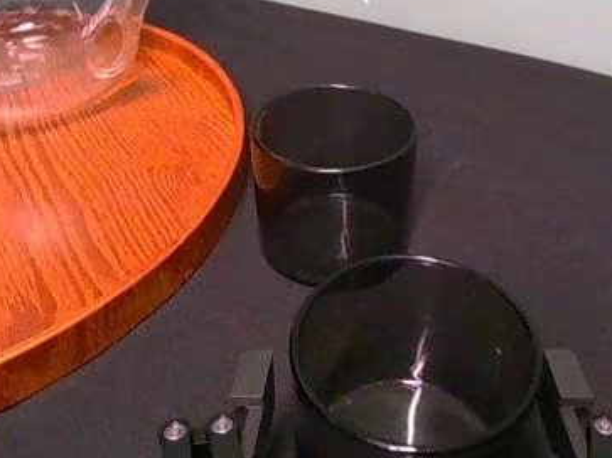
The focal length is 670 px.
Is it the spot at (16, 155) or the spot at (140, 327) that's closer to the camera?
That would be the spot at (140, 327).
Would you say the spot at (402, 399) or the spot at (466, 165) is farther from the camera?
Looks like the spot at (466, 165).
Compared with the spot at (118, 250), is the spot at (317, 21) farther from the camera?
yes
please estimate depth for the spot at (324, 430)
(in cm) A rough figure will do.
It's roughly 17 centimeters from the lens.
